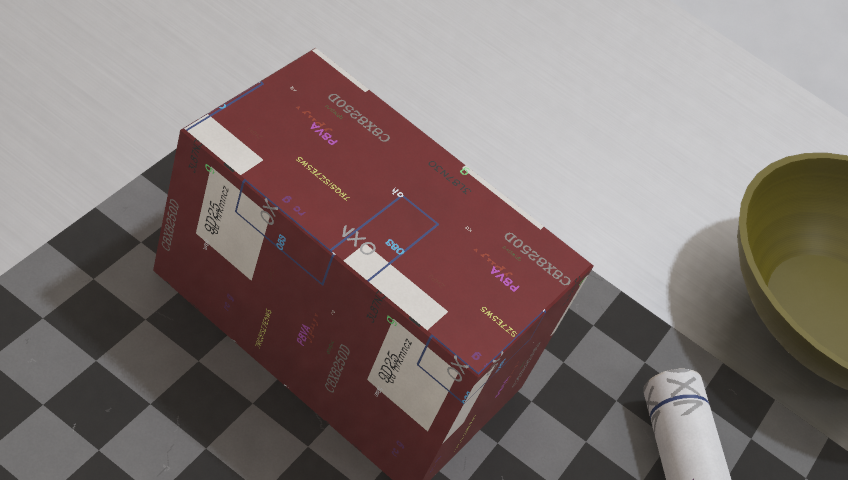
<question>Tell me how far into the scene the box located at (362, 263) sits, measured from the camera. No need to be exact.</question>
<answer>It's roughly 39 centimetres from the lens.</answer>
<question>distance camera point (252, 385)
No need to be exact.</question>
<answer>I'd estimate 43 centimetres.</answer>
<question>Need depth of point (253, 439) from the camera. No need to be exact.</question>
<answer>42 centimetres or so.</answer>
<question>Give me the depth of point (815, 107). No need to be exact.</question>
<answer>The camera is 61 centimetres from point (815, 107).</answer>
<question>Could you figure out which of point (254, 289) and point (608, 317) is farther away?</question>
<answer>Point (608, 317) is the more distant one.</answer>
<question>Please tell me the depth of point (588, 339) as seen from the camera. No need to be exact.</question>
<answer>Point (588, 339) sits about 49 centimetres away.</answer>
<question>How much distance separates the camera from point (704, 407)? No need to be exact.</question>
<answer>45 centimetres, roughly.</answer>
